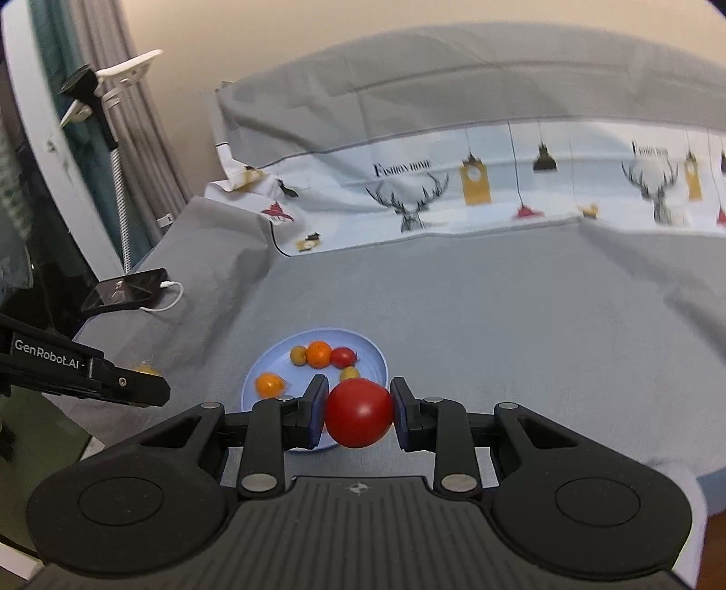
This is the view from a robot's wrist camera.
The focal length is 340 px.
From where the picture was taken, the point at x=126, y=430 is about 32 cm away.
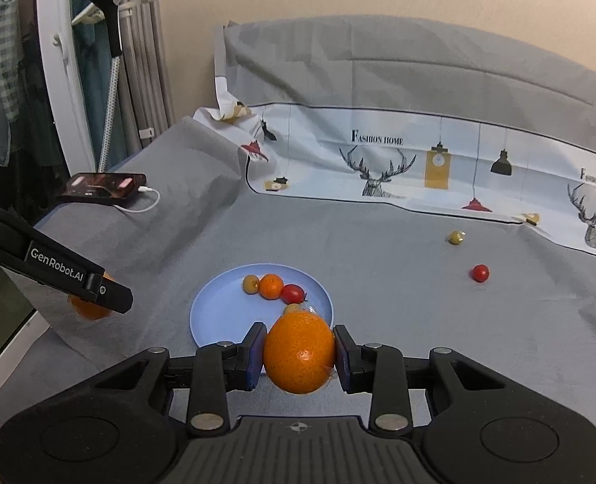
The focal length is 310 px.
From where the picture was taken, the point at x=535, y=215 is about 56 cm away.
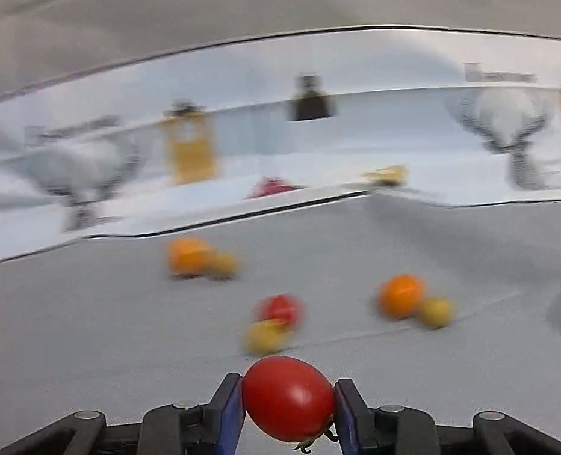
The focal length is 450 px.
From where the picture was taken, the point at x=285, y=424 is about 12 cm away.
